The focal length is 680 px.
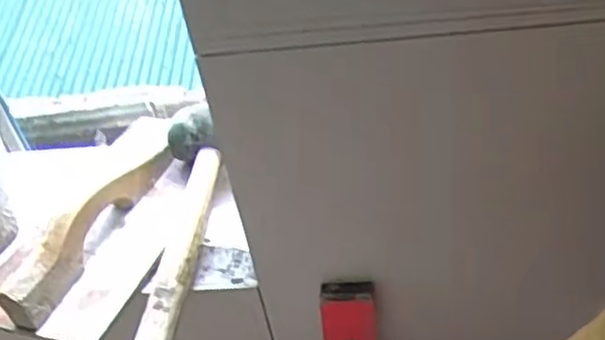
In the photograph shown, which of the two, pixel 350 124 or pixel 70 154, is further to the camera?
pixel 70 154

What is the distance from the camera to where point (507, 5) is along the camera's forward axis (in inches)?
16.88

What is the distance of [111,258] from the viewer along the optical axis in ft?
2.222

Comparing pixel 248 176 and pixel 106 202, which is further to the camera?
pixel 106 202

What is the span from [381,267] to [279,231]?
0.330ft

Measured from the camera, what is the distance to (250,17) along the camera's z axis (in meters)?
0.460

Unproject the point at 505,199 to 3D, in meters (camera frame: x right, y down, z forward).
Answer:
(0.174, 0.025, 0.572)

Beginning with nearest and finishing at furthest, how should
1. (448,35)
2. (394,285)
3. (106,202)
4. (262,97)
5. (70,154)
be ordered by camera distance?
(448,35)
(262,97)
(394,285)
(106,202)
(70,154)

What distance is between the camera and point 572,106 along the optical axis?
1.629 feet

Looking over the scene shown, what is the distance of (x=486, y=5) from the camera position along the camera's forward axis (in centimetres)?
43.0

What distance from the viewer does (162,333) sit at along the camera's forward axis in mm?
575

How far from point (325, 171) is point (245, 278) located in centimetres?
14.6

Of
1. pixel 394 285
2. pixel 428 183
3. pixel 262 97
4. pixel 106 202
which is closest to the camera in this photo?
pixel 262 97

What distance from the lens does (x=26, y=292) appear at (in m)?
0.596

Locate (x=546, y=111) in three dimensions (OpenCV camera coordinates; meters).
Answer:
(0.185, -0.044, 0.505)

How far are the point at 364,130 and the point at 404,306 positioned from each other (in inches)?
7.78

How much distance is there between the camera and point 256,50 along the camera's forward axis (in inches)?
18.88

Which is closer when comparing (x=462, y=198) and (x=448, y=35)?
(x=448, y=35)

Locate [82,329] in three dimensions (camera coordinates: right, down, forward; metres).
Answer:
(-0.189, 0.137, 0.592)

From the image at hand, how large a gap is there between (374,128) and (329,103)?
4.2 centimetres

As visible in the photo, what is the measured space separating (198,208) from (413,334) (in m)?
0.245

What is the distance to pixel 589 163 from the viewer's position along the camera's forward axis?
1.752 feet

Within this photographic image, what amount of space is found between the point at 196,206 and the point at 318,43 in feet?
0.901
